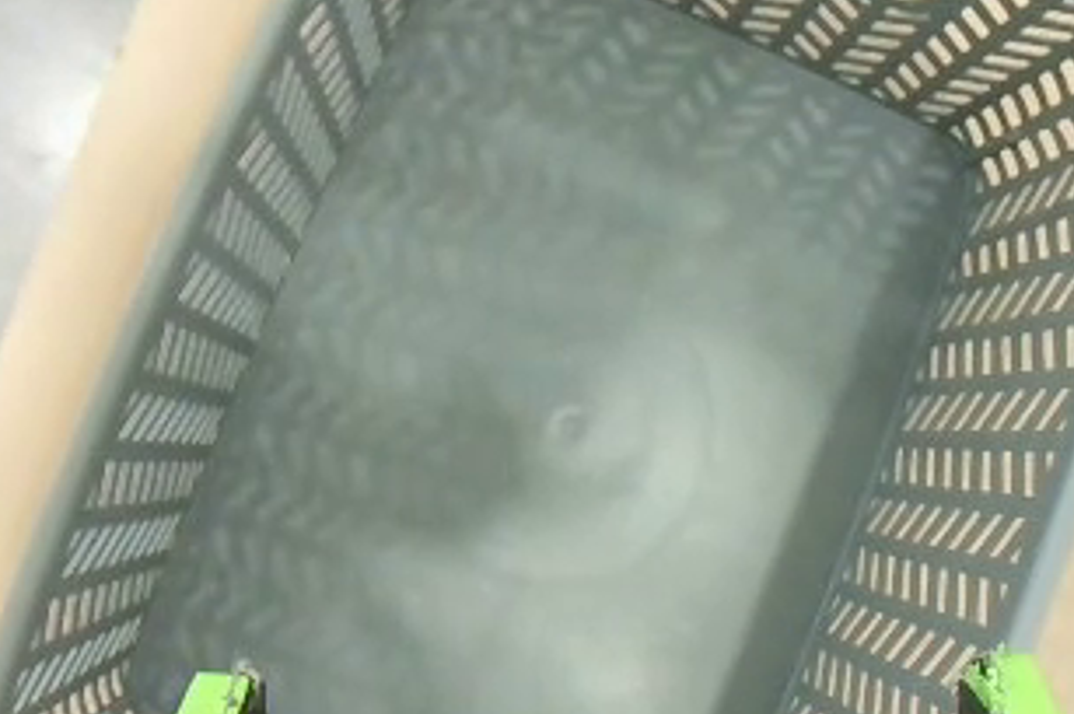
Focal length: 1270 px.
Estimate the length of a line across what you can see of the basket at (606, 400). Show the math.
Physical size ≈ 22.4 cm
Edge pixels: (167, 242), (1037, 612)
Size in the image = √((1037 - 167)² + (612 - 242)²) = 945 px
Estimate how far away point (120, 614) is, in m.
0.34
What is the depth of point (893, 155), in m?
0.42
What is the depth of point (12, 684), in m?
0.27
